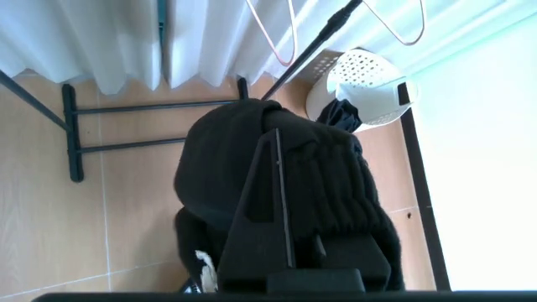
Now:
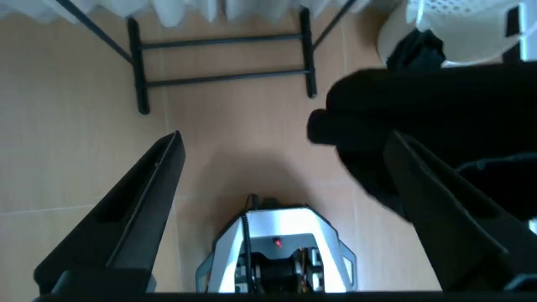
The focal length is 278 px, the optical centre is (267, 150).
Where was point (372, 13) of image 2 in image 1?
[298, 83]
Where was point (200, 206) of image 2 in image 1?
[141, 278]
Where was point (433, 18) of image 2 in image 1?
[347, 88]
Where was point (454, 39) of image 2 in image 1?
[364, 106]
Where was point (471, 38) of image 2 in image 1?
[377, 104]
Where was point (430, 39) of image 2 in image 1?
[347, 106]
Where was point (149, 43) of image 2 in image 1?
[86, 108]
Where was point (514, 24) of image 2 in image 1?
[405, 96]
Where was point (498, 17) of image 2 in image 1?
[393, 89]
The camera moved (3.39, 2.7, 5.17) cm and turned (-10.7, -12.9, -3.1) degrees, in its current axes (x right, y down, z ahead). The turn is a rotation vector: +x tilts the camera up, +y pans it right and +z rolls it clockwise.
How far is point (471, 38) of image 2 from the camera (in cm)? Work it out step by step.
Match in image 1: (377, 104)
Lens distortion: small
Corrected for the turn = (377, 104) rotated by (10.7, 12.9, 3.1) degrees = (471, 47)
Disparity in y = 47 − 38 = 9 px, too small to triangulate
Estimated depth ≈ 116.3 cm
